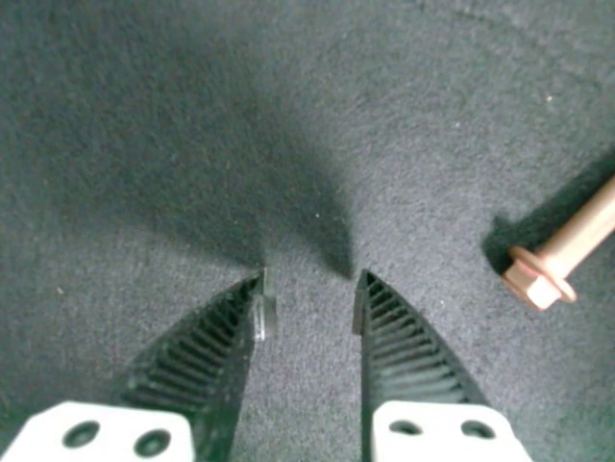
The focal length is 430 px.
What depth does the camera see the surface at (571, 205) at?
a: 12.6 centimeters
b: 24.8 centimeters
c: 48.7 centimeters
a
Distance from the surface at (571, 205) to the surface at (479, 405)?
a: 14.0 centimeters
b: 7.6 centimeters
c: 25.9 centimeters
b
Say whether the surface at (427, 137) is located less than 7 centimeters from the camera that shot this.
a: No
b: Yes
a
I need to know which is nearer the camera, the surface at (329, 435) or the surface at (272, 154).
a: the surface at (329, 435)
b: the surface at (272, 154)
b
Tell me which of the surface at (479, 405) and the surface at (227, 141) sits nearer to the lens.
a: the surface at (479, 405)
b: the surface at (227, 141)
a
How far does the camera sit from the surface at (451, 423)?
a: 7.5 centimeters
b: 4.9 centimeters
a
